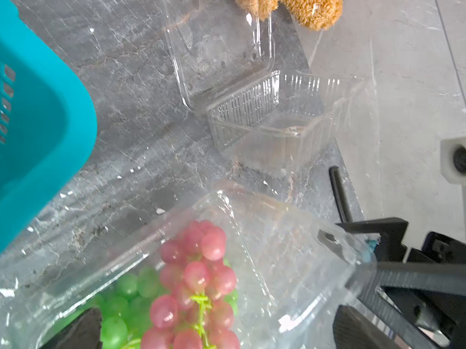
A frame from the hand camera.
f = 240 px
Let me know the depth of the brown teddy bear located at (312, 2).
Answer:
0.359 m
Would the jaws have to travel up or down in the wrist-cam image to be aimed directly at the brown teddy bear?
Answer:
up
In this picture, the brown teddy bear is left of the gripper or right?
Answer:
right
